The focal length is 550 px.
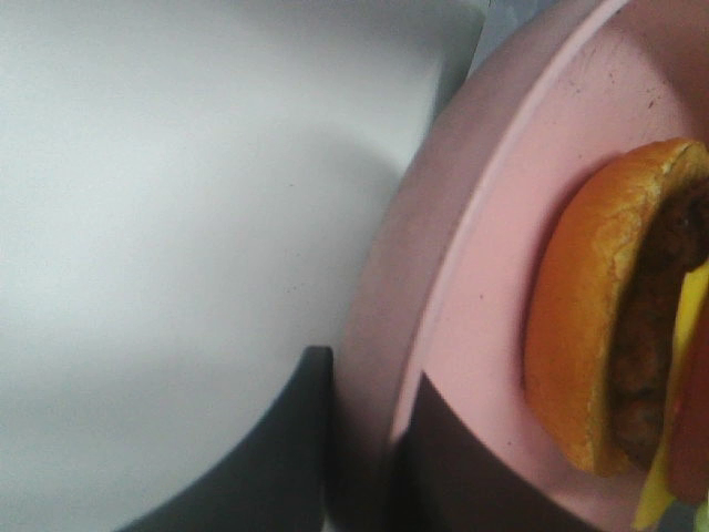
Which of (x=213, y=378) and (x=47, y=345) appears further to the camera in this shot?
(x=213, y=378)

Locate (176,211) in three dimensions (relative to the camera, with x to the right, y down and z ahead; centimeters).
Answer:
(-6.9, -1.3, 21.4)

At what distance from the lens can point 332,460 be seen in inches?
3.50

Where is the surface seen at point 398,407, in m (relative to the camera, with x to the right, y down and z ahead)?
(0.006, 0.022, 0.075)

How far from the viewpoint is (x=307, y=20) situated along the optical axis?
0.249 metres

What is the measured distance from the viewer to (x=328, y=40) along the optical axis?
10.14 inches

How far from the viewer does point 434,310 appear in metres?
0.075

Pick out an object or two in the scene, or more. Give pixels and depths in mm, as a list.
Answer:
- burger [598, 310]: 126 mm

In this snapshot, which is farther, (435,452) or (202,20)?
(202,20)

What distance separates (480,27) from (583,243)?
0.236 metres

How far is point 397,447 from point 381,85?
0.769 feet

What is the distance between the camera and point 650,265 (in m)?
0.128

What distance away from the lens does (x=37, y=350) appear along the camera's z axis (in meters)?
0.184

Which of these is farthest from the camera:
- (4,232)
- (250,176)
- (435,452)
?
(250,176)

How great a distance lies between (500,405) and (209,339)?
13.2cm

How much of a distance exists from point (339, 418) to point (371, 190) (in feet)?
0.671

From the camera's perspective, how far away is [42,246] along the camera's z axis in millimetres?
183

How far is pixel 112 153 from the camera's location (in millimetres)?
196
